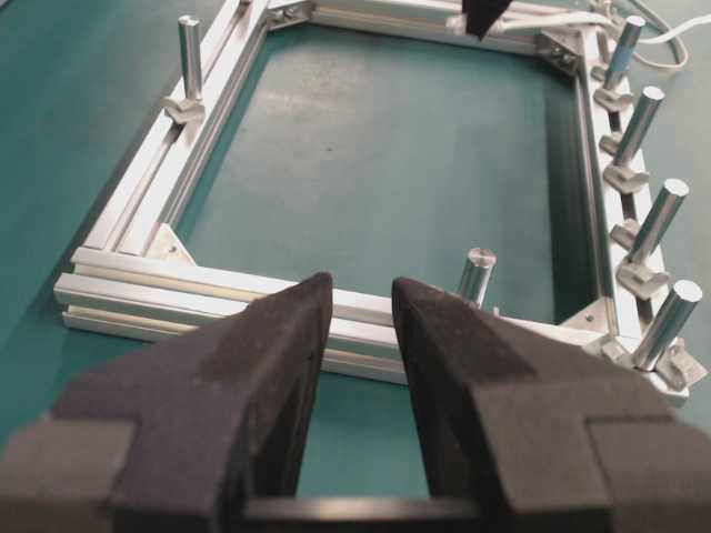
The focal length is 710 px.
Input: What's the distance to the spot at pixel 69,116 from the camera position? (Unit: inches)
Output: 19.1 inches
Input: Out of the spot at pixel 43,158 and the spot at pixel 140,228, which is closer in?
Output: the spot at pixel 140,228
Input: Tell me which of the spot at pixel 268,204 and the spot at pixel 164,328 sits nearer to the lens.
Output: the spot at pixel 164,328
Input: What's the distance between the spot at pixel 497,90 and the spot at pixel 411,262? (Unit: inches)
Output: 8.0 inches
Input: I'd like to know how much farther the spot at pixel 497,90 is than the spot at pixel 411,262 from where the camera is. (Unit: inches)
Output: 5.2 inches
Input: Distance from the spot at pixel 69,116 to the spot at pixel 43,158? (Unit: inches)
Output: 1.8 inches
